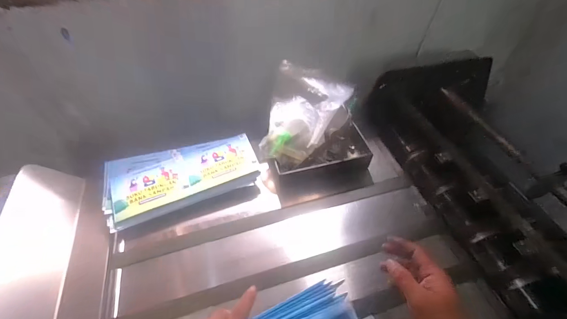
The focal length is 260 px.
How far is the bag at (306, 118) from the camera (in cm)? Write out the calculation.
Edges: (318, 70), (295, 163)
True size ≈ 23.1 cm
Size in the image = √((318 − 295)² + (163 − 70)²) = 96 px
Depth = focal length × true size / size in the image = 260 × 23.1 / 96 = 62.6 cm
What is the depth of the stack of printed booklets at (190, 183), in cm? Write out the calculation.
Edges: (102, 200), (252, 146)
True size ≈ 36.0 cm
Size in the image = √((252 − 102)² + (200 − 146)²) = 159 px
Depth = focal length × true size / size in the image = 260 × 36.0 / 159 = 58.9 cm
